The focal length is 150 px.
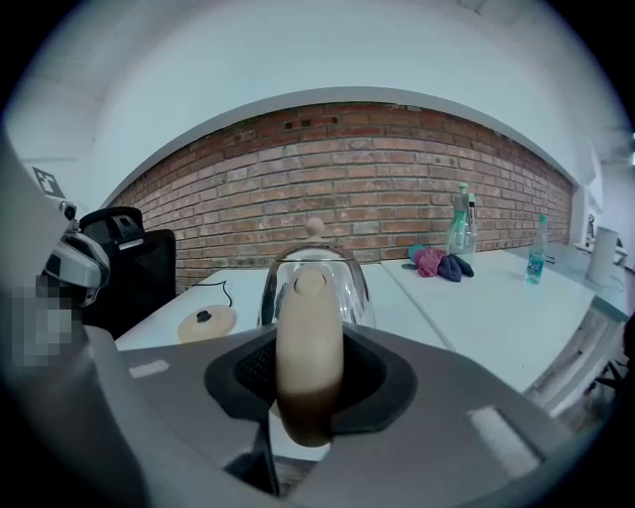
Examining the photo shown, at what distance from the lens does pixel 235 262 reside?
0.713m

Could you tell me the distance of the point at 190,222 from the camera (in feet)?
2.269

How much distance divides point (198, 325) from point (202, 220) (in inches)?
23.64

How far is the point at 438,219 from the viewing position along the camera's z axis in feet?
1.860

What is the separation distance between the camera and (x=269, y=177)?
0.601 m

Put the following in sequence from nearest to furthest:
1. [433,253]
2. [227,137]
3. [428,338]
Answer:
[428,338]
[433,253]
[227,137]

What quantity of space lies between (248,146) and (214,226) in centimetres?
42.4

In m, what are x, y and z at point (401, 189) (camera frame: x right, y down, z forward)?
(0.362, -0.248, 0.559)

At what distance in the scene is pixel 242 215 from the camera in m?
0.653

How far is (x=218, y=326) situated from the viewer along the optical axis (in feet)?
0.981

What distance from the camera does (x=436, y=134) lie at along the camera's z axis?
47.4cm

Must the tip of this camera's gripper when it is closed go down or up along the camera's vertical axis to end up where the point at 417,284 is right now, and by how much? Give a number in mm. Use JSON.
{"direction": "down", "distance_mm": 62}

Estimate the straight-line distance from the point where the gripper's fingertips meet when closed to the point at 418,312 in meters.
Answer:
0.337

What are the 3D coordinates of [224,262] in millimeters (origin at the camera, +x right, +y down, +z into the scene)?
(-476, 77, 721)

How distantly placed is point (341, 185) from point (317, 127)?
271 mm

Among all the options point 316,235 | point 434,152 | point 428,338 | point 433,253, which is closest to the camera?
point 316,235

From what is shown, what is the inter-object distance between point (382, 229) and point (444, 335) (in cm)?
46.4

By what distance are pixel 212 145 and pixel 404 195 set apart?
0.939 meters

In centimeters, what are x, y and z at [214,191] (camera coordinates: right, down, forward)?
(-49.6, -27.7, 63.9)

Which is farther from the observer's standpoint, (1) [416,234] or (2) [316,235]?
(1) [416,234]

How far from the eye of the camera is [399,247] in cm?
61.6

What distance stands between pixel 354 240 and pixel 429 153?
52.6 cm

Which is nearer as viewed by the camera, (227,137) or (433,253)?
(433,253)

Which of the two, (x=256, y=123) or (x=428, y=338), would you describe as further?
(x=256, y=123)

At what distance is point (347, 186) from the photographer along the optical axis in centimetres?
58.1

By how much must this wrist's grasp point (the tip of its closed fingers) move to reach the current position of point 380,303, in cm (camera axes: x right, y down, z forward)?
(18.1, 9.4, 26.2)

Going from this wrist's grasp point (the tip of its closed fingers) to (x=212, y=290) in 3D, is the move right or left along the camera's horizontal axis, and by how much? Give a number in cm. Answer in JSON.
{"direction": "left", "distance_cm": 39.1}
